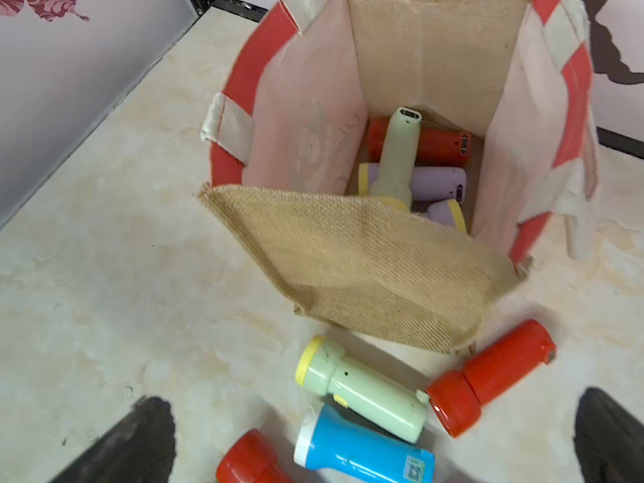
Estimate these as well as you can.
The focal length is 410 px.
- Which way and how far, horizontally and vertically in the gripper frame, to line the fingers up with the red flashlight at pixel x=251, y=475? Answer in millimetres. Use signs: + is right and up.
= [-103, -267]
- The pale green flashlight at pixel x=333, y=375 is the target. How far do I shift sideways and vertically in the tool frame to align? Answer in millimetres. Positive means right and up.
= [-39, -223]
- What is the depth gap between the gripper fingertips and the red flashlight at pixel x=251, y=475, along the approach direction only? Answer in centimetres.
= 14.2
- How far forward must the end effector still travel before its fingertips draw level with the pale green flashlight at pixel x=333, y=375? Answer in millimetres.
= 199
